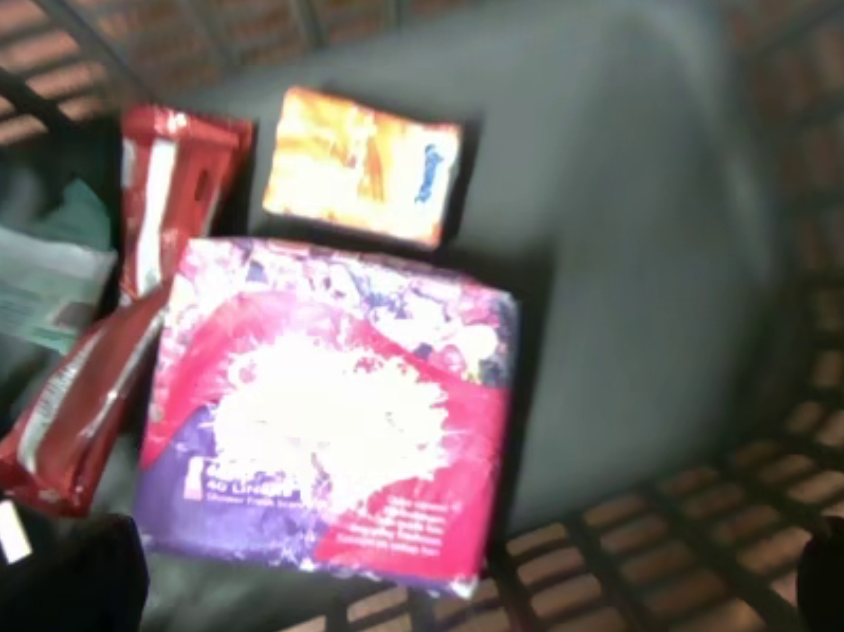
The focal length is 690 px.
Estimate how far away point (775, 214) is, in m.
0.325
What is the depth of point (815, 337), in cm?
32.4
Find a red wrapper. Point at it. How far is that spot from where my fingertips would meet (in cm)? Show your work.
Where the fingertips would meet: at (464, 554), depth ≈ 9.5 cm
Red wrapper: at (185, 151), depth ≈ 28.4 cm
Forward = object depth - fingertip depth = 28.4 - 9.5 = 18.9 cm
Right of the fingertips ≈ -11.8 cm
Down from the fingertips ≈ -10.0 cm
Straight-line distance = sqrt(forward^2 + right^2 + down^2) = sqrt(18.9^2 + (-11.8)^2 + (-10.0)^2) = 24.4 cm
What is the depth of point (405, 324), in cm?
25.6
